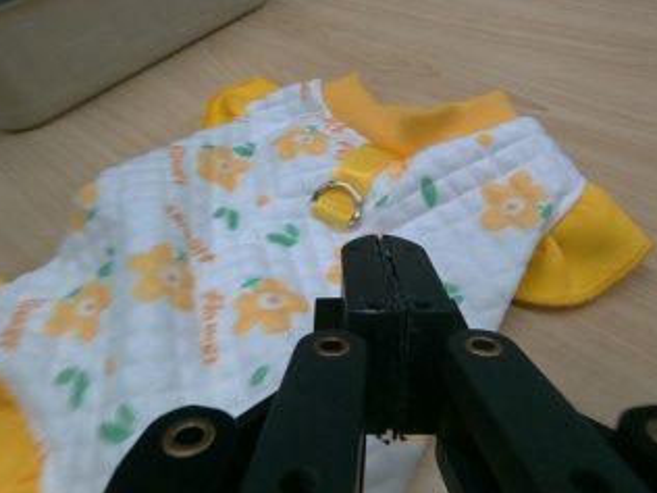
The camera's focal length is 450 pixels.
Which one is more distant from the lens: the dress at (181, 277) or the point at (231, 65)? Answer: point at (231, 65)
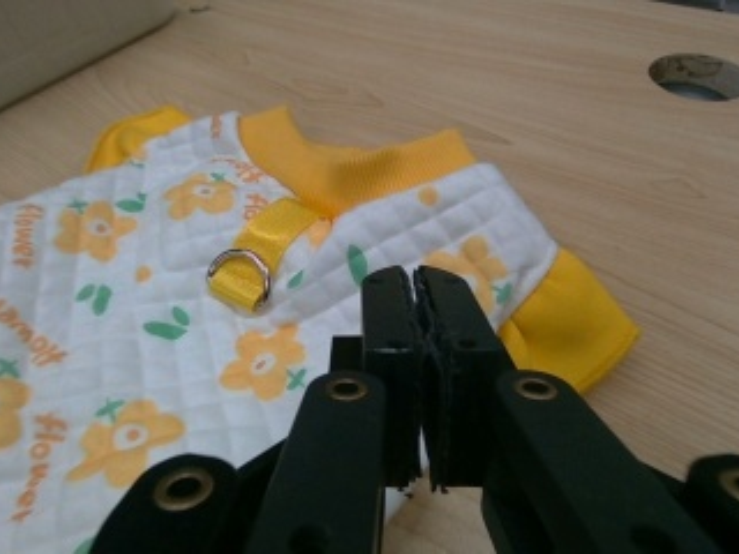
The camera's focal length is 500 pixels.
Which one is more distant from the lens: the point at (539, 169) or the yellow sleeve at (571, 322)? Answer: point at (539, 169)
